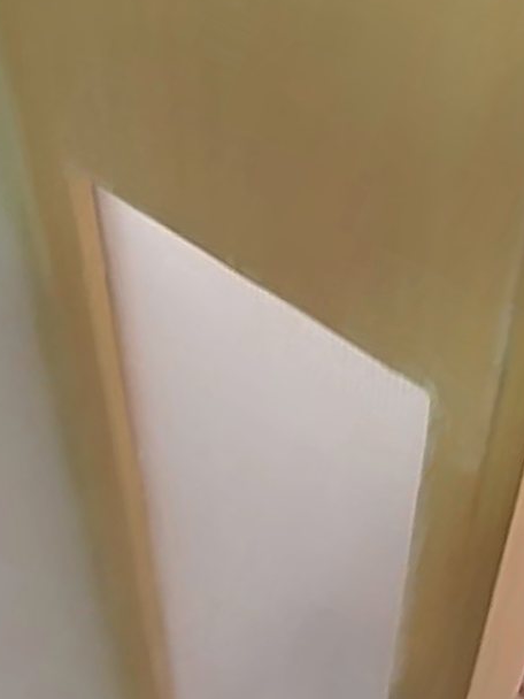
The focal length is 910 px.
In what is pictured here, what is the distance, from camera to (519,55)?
370 mm

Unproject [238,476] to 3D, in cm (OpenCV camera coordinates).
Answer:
(-2.8, 14.8, 104.7)

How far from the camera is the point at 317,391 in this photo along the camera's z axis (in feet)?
3.211

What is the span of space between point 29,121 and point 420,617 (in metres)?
0.483

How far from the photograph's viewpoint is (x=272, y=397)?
0.998 meters

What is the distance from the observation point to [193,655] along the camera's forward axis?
3.715 ft

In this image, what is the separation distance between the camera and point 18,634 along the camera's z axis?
3.678ft

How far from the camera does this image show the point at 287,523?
1.047 metres

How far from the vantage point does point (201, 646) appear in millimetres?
1123

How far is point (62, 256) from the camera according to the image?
31.24 inches

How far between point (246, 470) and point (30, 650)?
1.248 ft

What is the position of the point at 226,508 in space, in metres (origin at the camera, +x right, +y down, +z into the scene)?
(-0.042, 0.190, 1.066)

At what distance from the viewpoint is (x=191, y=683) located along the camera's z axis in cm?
114.4

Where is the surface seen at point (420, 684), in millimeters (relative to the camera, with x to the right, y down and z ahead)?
(110, 234, 621)
